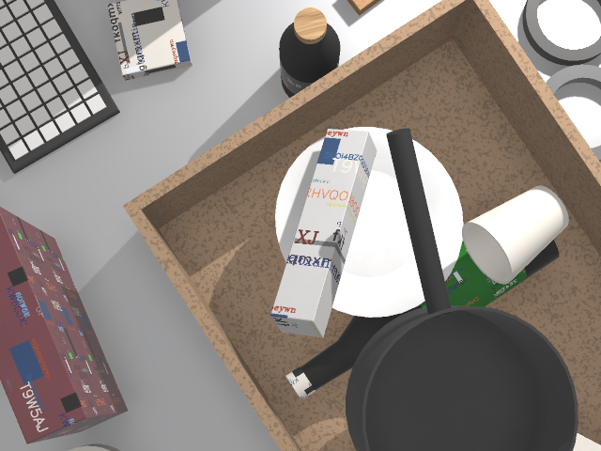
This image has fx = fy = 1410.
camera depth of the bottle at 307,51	1.33 meters
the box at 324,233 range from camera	1.33 meters
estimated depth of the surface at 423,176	1.43 meters
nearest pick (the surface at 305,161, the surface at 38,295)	the surface at 38,295
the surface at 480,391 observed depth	1.39 meters
